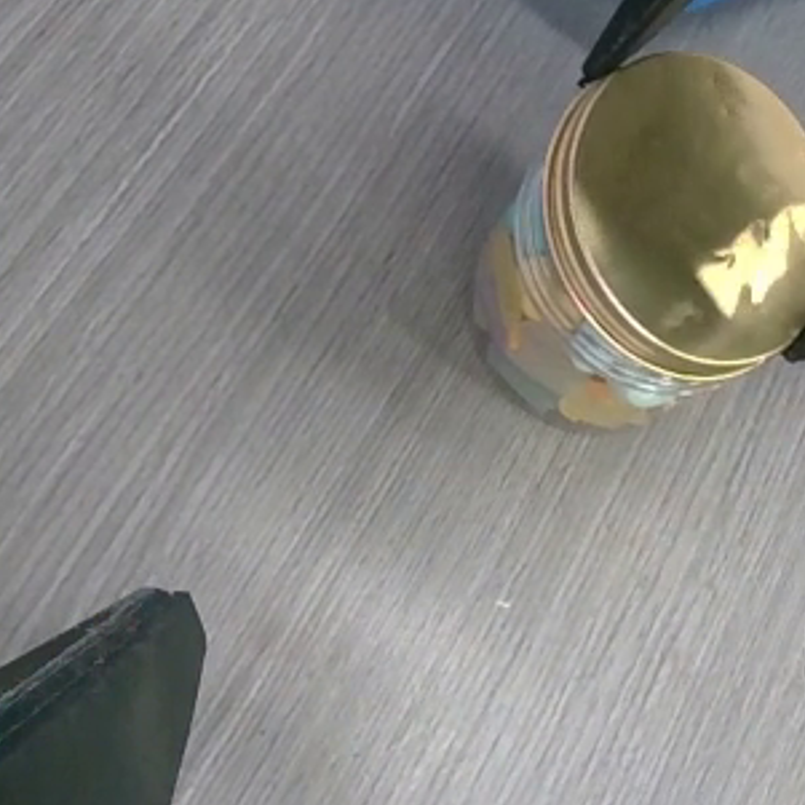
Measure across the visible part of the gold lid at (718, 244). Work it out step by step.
Actual span ≈ 8.1 cm
Edge pixels: (616, 72), (782, 350)
Apparent span = √((782 - 616)² + (350 - 72)²) = 324 px
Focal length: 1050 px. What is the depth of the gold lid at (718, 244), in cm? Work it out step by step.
Distance = focal length · actual span / apparent span = 1050 · 8.1 / 324 = 26.2 cm
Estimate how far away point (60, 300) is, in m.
0.28
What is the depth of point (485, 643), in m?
0.31
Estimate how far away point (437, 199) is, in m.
0.33
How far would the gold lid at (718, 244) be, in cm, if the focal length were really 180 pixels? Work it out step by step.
Distance = focal length · actual span / apparent span = 180 · 8.1 / 324 = 4.5 cm
